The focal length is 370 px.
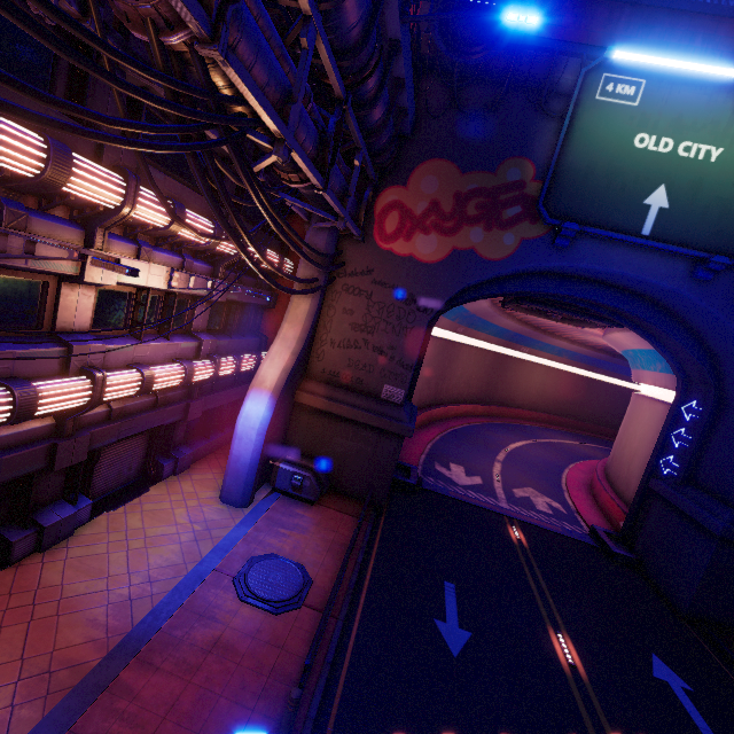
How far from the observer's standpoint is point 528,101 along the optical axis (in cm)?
1390

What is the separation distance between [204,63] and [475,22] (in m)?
10.1

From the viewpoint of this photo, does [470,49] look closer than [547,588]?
Yes

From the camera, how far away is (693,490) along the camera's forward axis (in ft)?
52.4

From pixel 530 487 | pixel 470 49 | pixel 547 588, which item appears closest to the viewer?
pixel 470 49

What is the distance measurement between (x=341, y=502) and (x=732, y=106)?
20.0m

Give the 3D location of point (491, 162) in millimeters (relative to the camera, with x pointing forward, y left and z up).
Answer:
(14320, -4855, 7988)

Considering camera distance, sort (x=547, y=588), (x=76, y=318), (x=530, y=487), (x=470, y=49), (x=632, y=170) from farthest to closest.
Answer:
1. (x=530, y=487)
2. (x=547, y=588)
3. (x=632, y=170)
4. (x=470, y=49)
5. (x=76, y=318)

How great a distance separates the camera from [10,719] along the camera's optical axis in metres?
6.06

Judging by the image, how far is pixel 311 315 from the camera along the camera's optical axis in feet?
47.4

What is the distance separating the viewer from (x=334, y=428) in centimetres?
1602

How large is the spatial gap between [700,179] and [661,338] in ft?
25.5

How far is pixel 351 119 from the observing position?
33.1ft

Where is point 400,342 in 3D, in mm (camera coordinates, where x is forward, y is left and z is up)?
(15602, -1438, 1048)

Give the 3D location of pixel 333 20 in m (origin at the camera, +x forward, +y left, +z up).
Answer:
(7.45, 0.69, 7.05)

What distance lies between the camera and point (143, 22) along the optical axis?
4.77m

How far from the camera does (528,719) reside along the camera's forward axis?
8.66 m

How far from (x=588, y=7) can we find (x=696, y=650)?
24.7 meters

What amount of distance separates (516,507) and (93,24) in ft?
76.3

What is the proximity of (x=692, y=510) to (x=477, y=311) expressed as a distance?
18.4 m

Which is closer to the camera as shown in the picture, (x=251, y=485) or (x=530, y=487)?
(x=251, y=485)

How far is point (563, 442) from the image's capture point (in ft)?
137
